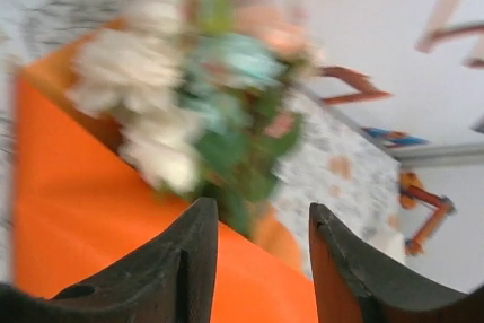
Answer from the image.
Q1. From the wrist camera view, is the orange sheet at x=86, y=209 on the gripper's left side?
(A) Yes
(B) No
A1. (A)

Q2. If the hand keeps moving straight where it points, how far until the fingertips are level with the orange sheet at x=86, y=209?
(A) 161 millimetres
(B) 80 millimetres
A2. (B)

